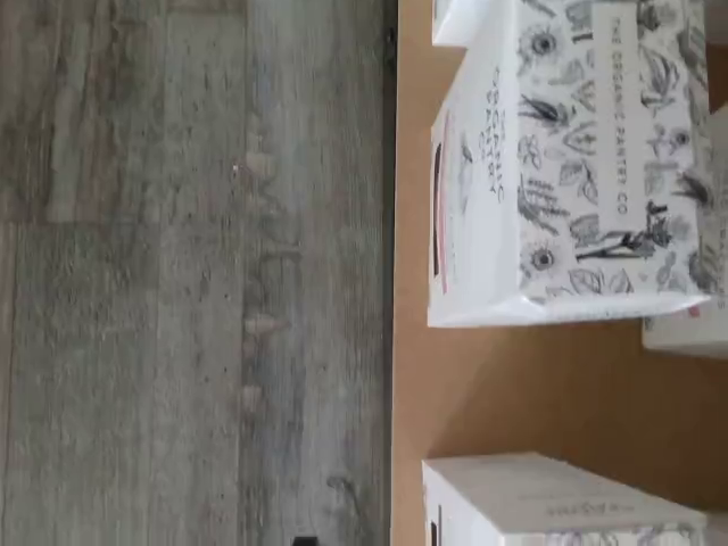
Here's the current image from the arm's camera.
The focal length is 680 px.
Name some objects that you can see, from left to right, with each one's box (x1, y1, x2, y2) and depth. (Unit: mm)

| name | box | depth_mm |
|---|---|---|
| white patterned box | [423, 454, 706, 546] | 251 |
| white patterned box | [428, 0, 719, 326] | 217 |
| white patterned box | [643, 107, 728, 358] | 338 |

